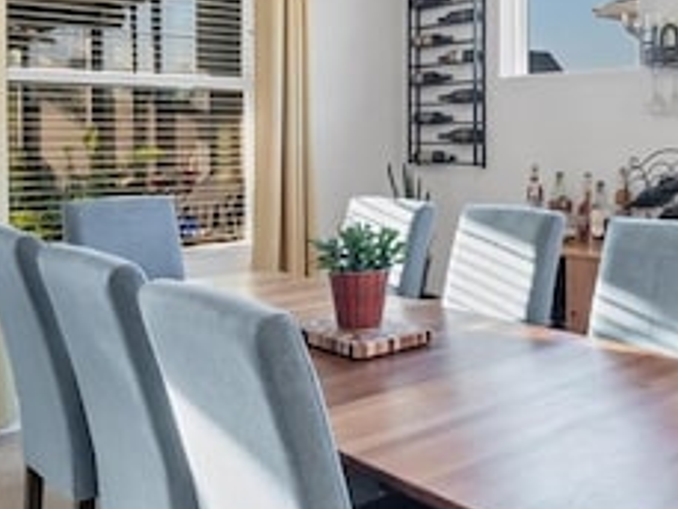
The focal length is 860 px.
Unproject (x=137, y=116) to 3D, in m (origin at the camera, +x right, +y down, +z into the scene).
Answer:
(-0.92, -0.67, 4.23)

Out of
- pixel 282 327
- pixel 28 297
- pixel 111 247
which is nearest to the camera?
pixel 282 327

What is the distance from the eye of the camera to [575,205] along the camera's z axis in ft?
12.7

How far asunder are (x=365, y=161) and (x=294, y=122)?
0.60 metres

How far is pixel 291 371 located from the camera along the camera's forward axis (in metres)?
1.24

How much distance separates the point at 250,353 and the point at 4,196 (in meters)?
2.86

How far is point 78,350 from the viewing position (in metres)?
2.02

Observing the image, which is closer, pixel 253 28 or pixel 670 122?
pixel 670 122

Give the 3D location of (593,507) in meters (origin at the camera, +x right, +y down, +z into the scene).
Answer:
(0.37, 0.36, 1.25)

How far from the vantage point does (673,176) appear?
11.1 feet

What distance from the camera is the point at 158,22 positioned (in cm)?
424

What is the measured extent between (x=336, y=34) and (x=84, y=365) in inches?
121

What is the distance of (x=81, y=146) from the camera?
411 cm

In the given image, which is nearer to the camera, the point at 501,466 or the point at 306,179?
the point at 501,466

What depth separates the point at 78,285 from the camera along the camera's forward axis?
1.87 meters

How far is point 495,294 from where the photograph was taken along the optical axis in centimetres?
269

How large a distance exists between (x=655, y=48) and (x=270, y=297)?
6.23 ft

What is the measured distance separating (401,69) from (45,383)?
3.08m

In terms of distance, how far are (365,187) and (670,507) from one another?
3743 millimetres

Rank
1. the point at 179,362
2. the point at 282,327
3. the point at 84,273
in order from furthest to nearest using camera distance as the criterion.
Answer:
the point at 84,273, the point at 179,362, the point at 282,327

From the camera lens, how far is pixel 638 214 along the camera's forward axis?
11.2 ft

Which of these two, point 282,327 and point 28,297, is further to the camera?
point 28,297

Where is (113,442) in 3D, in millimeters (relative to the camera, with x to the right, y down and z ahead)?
(-456, 385, 2018)
